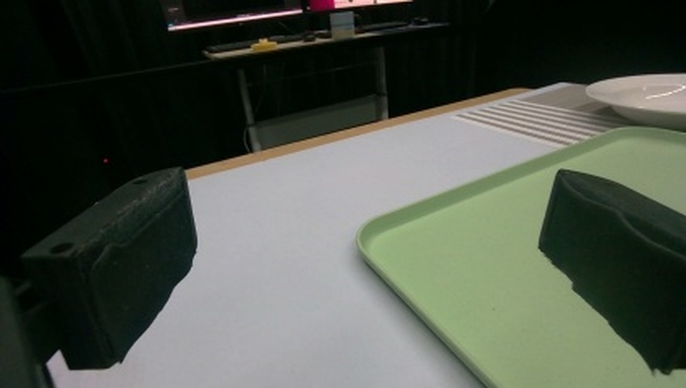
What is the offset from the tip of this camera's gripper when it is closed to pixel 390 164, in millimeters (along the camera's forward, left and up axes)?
(310, -47, 38)

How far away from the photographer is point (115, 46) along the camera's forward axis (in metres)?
1.378

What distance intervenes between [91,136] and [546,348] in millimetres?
1656

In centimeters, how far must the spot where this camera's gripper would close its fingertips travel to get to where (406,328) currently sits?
12.5

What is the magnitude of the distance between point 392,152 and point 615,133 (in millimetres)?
258

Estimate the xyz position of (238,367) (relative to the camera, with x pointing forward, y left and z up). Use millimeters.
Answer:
(194, 58, -96)

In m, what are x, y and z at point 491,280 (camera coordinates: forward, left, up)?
(0.230, -0.097, -0.057)

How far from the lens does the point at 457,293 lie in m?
0.225

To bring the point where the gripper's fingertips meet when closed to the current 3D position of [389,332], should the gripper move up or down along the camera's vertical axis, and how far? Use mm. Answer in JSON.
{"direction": "down", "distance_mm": 79}

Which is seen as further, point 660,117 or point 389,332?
point 660,117

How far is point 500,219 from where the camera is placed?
0.953 ft

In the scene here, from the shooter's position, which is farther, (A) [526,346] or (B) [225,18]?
(B) [225,18]

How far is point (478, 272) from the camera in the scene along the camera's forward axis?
0.784 feet

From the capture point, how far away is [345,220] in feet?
1.047

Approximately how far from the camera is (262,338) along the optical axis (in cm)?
21.1

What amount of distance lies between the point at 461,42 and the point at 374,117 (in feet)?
2.132

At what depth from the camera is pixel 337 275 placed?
0.254 metres

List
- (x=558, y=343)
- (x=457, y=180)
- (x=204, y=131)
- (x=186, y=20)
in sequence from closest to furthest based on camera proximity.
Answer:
(x=558, y=343), (x=457, y=180), (x=186, y=20), (x=204, y=131)

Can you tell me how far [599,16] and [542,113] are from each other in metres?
0.679

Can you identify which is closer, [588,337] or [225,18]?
[588,337]

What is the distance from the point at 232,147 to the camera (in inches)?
69.55

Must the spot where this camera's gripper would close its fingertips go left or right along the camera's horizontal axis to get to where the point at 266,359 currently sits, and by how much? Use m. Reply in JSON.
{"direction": "left", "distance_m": 0.053}

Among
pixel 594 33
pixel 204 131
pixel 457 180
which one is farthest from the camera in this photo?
pixel 204 131

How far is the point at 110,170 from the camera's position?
1.460 meters

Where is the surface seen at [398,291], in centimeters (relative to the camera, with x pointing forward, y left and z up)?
(21.9, -3.5, -6.1)

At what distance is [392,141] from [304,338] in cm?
33.8

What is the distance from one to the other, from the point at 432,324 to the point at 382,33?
1361 millimetres
